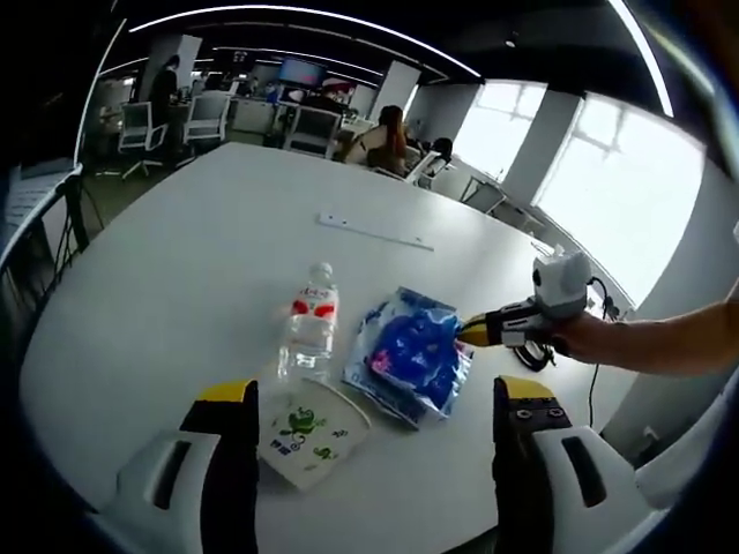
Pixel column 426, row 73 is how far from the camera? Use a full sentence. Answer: The picture puts pixel column 426, row 73 at a depth of 442.8 centimetres.
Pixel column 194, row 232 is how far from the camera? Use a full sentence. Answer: The picture puts pixel column 194, row 232 at a depth of 33.5 centimetres.
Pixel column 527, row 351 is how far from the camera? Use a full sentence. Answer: The picture puts pixel column 527, row 351 at a depth of 38.4 centimetres.
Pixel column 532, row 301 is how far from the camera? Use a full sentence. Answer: The picture puts pixel column 532, row 301 at a depth of 29.0 centimetres.
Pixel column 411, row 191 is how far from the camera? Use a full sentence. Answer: The picture puts pixel column 411, row 191 at a depth of 100.9 centimetres.
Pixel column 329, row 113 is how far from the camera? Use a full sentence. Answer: The picture puts pixel column 329, row 113 at a depth of 195.7 centimetres.
